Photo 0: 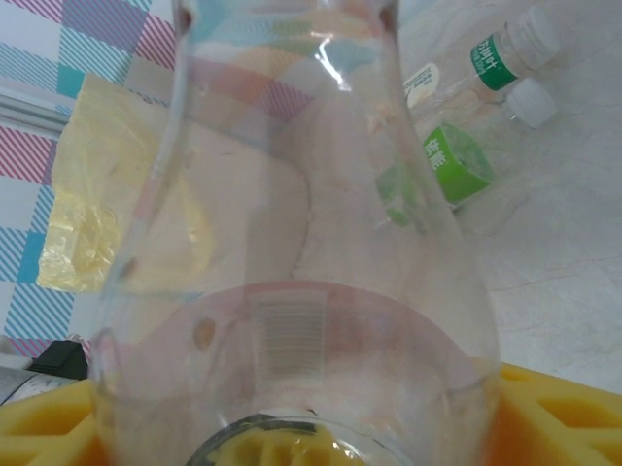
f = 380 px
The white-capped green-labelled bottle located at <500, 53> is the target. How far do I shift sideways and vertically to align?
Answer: Right: 14.1cm, up: 6.9cm
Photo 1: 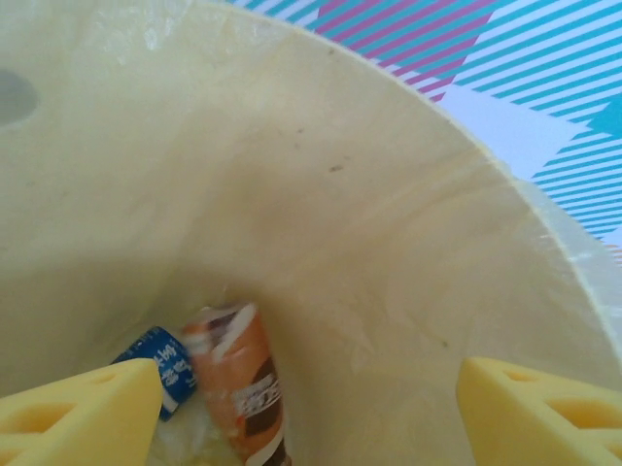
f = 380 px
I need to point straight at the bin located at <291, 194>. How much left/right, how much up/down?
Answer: Left: 0.8cm, up: 0.0cm
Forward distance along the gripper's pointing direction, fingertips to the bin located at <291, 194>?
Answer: About 12.8cm
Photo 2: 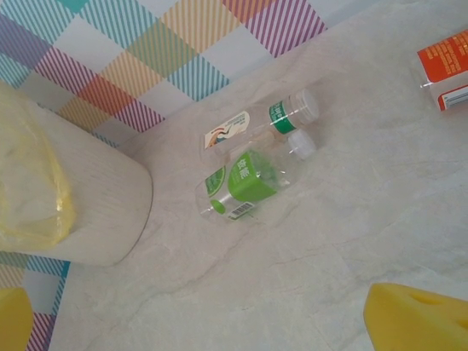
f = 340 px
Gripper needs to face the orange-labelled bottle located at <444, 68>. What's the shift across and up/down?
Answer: Right: 20.5cm, up: 3.2cm
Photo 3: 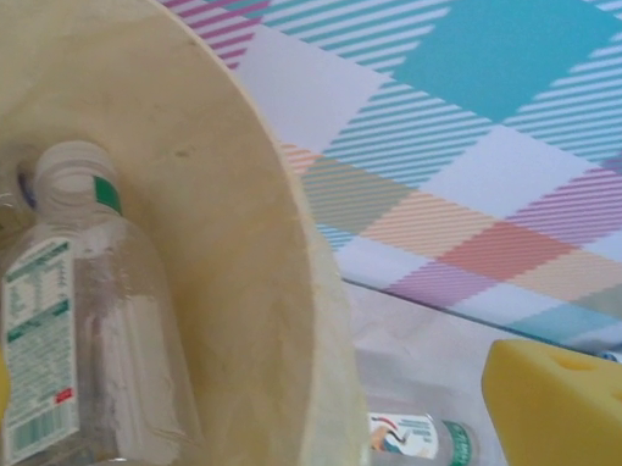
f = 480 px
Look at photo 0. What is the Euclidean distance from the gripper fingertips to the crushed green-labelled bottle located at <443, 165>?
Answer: About 24.1cm
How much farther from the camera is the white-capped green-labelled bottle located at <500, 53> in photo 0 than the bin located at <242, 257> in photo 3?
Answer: 9.7cm
